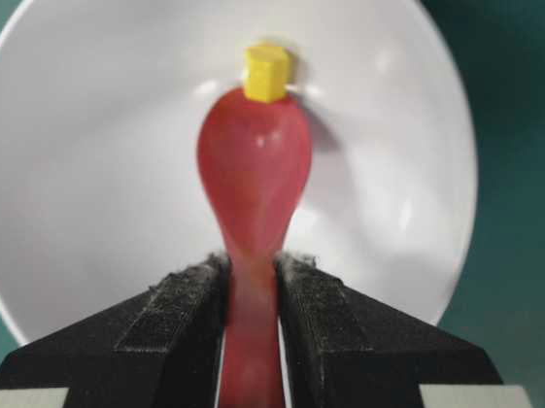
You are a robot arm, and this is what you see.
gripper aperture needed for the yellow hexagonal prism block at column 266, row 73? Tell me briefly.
Looks like 1.3 cm.
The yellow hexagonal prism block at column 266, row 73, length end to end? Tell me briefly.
Estimated 1.8 cm.
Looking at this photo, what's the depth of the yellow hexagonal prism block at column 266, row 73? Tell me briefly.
Roughly 19.4 cm from the viewpoint.
